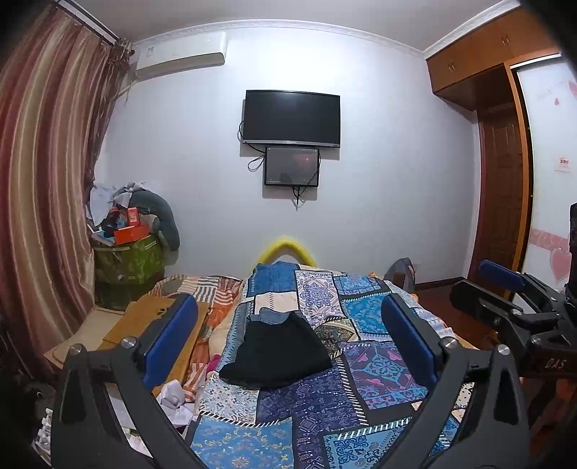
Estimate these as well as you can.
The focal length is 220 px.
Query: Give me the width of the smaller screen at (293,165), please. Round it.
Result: 40 centimetres or so.
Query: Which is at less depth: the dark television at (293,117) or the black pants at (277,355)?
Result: The black pants is the nearer one.
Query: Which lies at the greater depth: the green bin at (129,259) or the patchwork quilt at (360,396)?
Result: It would be the green bin.
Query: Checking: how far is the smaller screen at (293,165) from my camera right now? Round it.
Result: About 153 centimetres from the camera.
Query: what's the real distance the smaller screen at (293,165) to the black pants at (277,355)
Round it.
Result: That's roughly 132 centimetres.
